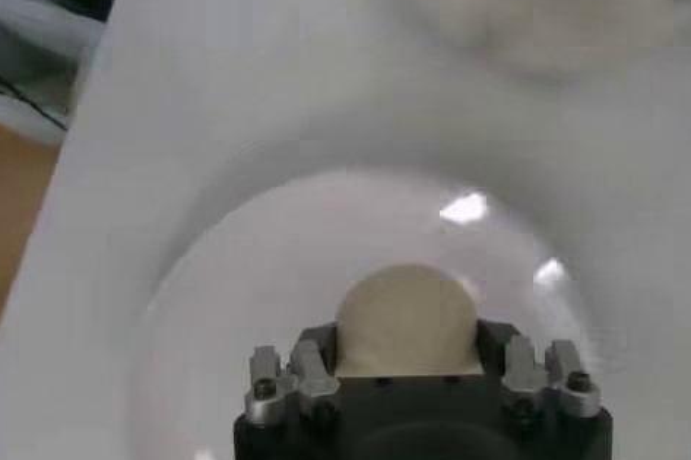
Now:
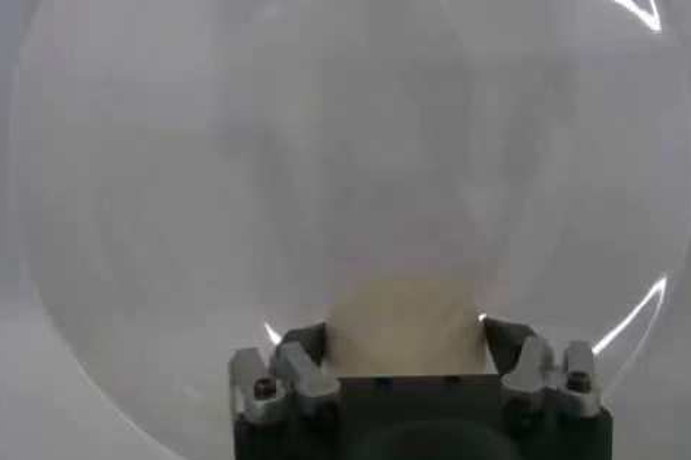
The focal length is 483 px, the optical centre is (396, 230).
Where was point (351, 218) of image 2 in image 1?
hidden
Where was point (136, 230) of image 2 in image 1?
[197, 391]
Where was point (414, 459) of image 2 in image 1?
on the gripper
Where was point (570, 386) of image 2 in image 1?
on the gripper
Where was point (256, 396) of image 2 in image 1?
on the gripper
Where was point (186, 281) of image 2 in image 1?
[215, 436]
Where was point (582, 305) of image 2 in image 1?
out of view
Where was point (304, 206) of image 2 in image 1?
hidden
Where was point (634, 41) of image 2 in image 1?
hidden
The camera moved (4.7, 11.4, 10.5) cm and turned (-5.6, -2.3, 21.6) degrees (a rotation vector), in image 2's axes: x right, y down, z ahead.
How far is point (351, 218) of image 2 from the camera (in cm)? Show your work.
In image 1: hidden, so can't triangulate
Estimated depth ≈ 24.0 cm
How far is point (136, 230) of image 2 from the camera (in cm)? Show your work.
In image 1: (197, 391)
Lens distortion: small
With the camera's turn undone = (197, 391) rotated by (5.6, 2.3, -21.6) degrees = (286, 394)
Parallax in y = 394 - 230 = 164 px
Pixels from centre = 394 - 230 = 164 px
Depth = (focal length * move down - pixels from centre * move ahead) / parallax = (483 * 11.4 - 164 * 10.5) / 164 = (5506.2 - 1722) / 164 = 3784.2 / 164 = 23.1 cm
